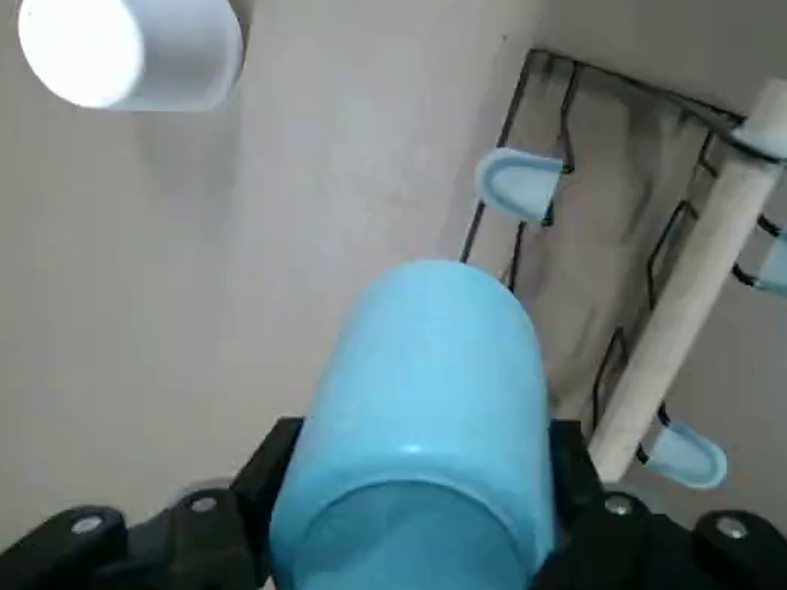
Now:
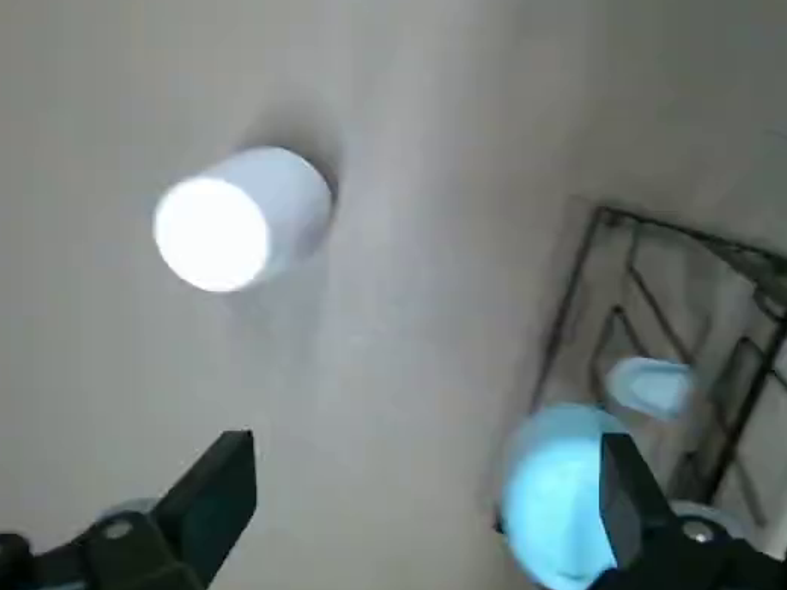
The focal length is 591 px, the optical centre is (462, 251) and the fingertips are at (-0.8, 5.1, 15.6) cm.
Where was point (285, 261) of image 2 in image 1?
[178, 90]
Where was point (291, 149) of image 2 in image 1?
out of view
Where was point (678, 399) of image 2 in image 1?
[545, 200]
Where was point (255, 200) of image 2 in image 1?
[127, 2]
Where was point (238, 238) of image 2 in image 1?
[109, 45]
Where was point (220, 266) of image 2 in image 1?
[88, 76]
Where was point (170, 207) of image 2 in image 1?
out of view
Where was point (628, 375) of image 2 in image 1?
[490, 168]
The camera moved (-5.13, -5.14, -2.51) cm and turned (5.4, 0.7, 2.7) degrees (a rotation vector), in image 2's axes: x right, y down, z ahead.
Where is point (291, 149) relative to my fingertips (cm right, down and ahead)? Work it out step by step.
Same point in image 1: out of view, so can't triangulate
Depth: about 35.2 cm
Right of the camera = (x - centre x) * depth / focal length = (291 - 462) * 35.2 / 591 = -10.2 cm
Down from the camera = (y - centre y) * depth / focal length = (149 - 251) * 35.2 / 591 = -6.1 cm
Offset = (right, down, depth) - fingertips = (-10.2, -6.1, 35.2) - (-0.8, 5.1, 15.6) = (-9.4, -11.2, 19.6) cm
Between the fingers? no
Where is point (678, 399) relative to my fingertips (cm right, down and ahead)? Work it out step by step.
Same point in image 1: (545, 200)
Lens distortion: small
Without the rotation = (545, 200) rotated by (-5.4, -0.7, -2.7) degrees = (536, 252)
Shift in y = 252 - 399 = -147 px
Pixels from centre = 252 - 251 = 1 px
Depth = (focal length * move down - pixels from centre * move ahead) / shift = (591 * (-5.14) - 1 * (-2.51)) / (-147) = (-3037.74 - (-2.51)) / (-147) = -3035.23 / (-147) = 20.6 cm
Right of the camera = (x - centre x) * depth / focal length = (678 - 462) * 20.6 / 591 = 7.5 cm
Down from the camera = (y - centre y) * depth / focal length = (399 - 251) * 20.6 / 591 = 5.2 cm
Offset = (right, down, depth) - fingertips = (7.5, 5.2, 20.6) - (-0.8, 5.1, 15.6) = (8.3, 0.1, 5.0) cm
Between the fingers? no
